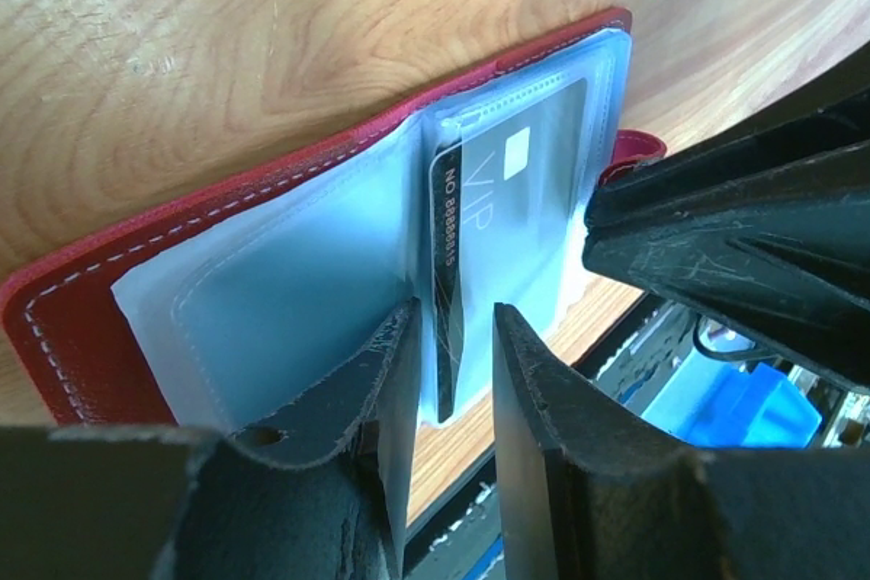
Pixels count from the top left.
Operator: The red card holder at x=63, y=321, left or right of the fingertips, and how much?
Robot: 5.3 cm to the left
